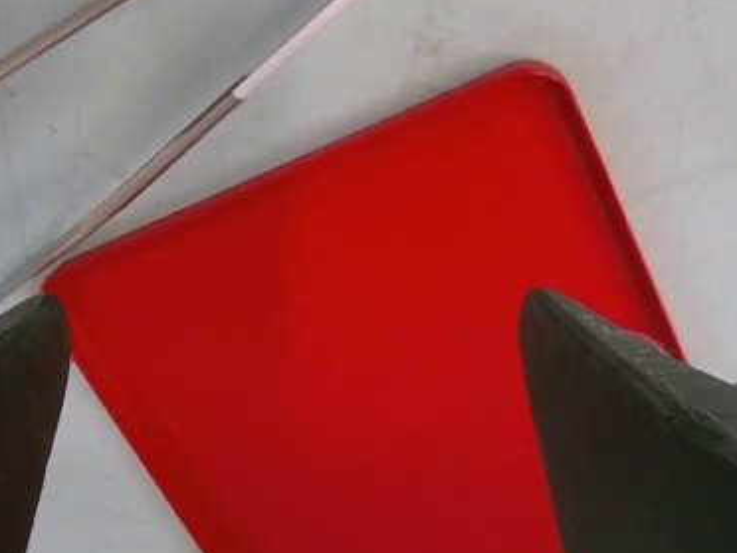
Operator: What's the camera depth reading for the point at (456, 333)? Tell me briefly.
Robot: The camera is separated from the point at (456, 333) by 30.2 centimetres.
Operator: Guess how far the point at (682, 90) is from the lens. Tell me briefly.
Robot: The point at (682, 90) is at a depth of 25.5 centimetres.
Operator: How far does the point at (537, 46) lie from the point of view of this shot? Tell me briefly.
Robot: Measured from the camera, the point at (537, 46) is 25.3 centimetres away.
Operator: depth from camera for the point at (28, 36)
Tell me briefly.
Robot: The distance from the camera to the point at (28, 36) is 27.0 centimetres.
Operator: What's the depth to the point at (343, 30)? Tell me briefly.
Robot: From the lens, the point at (343, 30) is about 25.8 centimetres away.
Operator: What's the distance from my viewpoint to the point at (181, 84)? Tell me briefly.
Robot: Along the camera's viewing axis, the point at (181, 84) is 27.1 centimetres out.
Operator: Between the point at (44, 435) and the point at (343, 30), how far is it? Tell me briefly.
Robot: The 3D distance between the point at (343, 30) and the point at (44, 435) comes to 16.4 centimetres.
